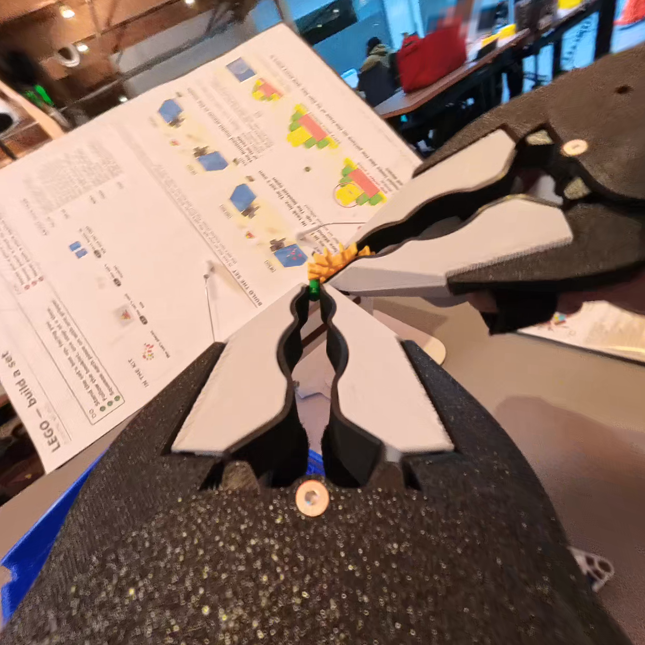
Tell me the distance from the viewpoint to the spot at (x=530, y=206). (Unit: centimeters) 10.5 cm
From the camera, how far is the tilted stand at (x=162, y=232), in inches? 10.6 in
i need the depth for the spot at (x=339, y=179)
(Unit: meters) 0.295 m
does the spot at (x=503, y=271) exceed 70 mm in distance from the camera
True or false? true
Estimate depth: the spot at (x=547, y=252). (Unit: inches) 3.9 in
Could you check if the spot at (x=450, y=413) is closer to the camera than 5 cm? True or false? false
